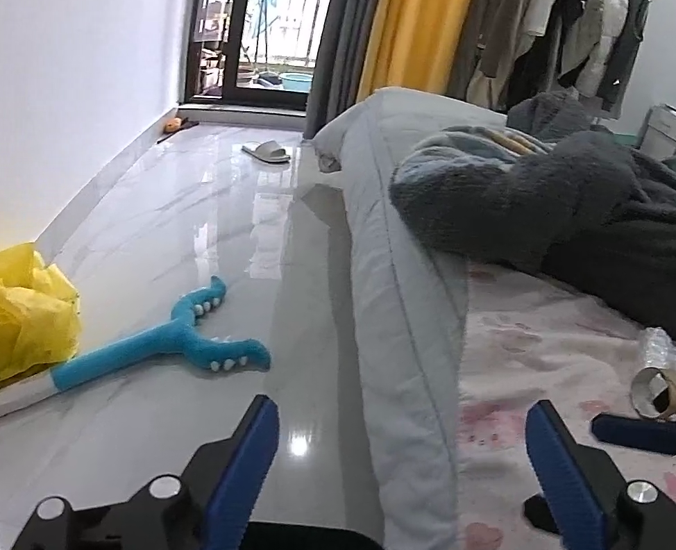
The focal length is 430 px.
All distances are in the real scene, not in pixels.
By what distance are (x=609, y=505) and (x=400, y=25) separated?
76.73 inches

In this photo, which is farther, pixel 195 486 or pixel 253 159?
pixel 253 159

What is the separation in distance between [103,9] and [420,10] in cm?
129.6

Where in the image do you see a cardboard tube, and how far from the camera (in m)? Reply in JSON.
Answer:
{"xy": [658, 389], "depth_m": 0.271}

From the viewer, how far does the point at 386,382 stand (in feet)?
1.522

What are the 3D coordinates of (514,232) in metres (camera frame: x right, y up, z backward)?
(0.168, 0.042, -0.383)

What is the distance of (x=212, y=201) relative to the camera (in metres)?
1.381

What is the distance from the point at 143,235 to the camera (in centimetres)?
116.5

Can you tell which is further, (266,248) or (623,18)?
(623,18)

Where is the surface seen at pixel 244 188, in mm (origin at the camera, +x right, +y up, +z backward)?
(-339, 308, -1488)

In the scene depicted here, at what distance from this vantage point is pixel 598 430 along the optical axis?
0.187 m

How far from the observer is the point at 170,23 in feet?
5.248

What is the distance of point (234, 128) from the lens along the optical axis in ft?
6.593

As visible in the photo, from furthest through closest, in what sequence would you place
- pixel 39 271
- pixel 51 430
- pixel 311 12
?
1. pixel 311 12
2. pixel 39 271
3. pixel 51 430

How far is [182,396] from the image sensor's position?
755 mm

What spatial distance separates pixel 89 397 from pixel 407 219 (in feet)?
2.243

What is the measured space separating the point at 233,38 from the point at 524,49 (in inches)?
56.53

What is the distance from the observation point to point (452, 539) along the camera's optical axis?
0.845 feet
